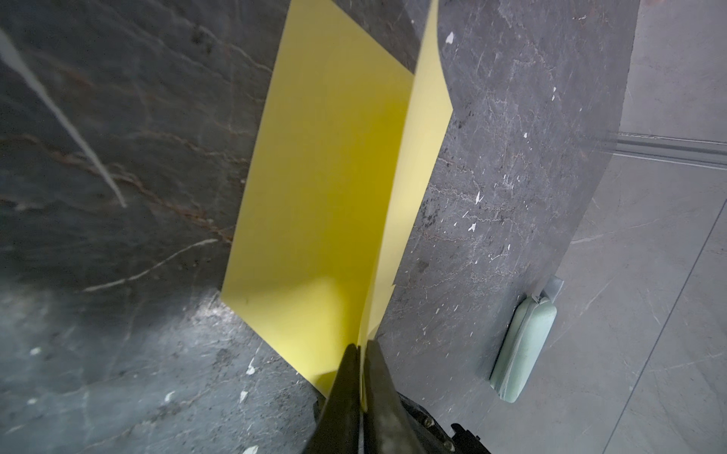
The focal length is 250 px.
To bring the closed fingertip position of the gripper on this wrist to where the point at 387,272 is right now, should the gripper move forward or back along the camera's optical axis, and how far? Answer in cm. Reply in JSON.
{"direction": "forward", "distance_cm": 5.2}

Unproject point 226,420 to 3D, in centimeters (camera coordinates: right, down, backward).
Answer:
(-5.9, 8.4, -11.0)

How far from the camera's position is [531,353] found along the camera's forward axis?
41.3 centimetres

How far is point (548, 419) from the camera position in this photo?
549mm

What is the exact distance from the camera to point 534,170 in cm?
26.1

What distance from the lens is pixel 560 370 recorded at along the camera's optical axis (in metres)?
0.558

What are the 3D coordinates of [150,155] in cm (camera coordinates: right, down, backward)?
(-5.6, -1.5, -6.7)

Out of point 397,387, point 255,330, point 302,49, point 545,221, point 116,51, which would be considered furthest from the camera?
point 545,221

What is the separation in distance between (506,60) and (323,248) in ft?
0.529

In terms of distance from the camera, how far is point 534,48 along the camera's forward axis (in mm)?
182

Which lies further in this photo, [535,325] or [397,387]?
[535,325]

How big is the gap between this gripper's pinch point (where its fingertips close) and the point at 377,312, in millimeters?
62

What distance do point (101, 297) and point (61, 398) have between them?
0.097 feet

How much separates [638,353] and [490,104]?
65.0cm

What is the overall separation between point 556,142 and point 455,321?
0.216 meters

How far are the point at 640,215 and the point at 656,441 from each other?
0.397 metres

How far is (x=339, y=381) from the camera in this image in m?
0.073

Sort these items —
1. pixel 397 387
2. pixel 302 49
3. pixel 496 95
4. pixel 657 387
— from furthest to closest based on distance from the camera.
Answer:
pixel 657 387 → pixel 397 387 → pixel 496 95 → pixel 302 49

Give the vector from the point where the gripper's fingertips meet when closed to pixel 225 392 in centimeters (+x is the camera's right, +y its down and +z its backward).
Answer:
(-5.6, 1.8, -1.1)

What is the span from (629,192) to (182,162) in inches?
31.94

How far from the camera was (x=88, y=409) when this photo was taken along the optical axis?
0.076m

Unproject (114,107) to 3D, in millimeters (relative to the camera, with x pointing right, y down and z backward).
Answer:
(-59, -24, -60)

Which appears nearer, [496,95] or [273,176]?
[273,176]

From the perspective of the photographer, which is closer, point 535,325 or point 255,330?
point 255,330

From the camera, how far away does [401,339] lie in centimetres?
19.1

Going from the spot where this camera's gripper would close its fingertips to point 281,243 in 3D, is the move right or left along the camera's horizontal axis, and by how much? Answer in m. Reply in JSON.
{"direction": "left", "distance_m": 0.031}

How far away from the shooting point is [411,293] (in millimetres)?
178
